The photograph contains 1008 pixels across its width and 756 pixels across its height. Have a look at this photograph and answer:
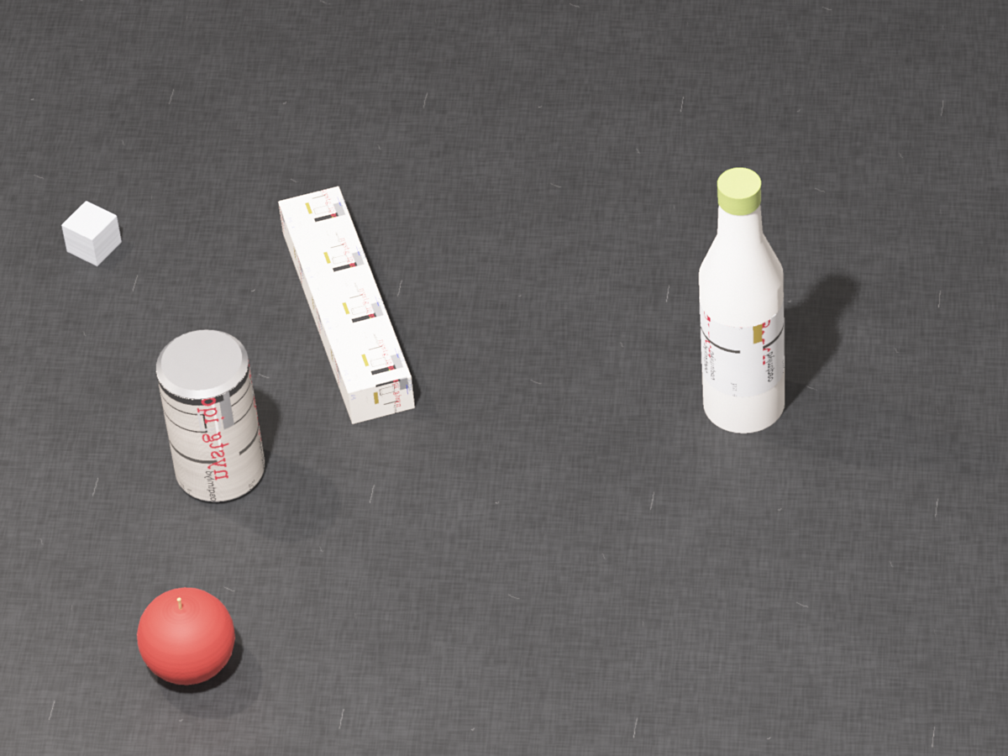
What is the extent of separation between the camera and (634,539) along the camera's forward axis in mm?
2892

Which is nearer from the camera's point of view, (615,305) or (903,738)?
(903,738)

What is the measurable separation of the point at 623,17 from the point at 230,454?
1.899ft

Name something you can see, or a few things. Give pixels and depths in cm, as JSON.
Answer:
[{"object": "can", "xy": [211, 415], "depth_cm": 286.3}, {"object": "cube", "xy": [91, 233], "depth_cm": 308.7}]

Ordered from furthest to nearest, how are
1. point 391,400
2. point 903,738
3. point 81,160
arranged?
point 81,160 → point 391,400 → point 903,738

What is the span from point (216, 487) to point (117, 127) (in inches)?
16.20

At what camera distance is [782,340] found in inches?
114.53

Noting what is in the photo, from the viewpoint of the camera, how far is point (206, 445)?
2887mm

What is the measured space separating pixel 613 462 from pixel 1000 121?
45.7cm

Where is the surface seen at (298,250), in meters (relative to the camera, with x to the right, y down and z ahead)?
(-0.156, -0.097, 3.054)

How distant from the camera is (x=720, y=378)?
291.7cm

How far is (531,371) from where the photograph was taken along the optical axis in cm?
300.6

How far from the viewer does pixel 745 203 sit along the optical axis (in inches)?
110.07

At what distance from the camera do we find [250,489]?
293.9 centimetres

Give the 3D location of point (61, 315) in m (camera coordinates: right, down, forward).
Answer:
(-0.338, -0.048, 3.073)

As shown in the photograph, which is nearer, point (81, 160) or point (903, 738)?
point (903, 738)

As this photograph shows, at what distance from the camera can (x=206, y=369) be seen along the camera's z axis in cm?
286.2

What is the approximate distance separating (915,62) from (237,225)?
21.90 inches
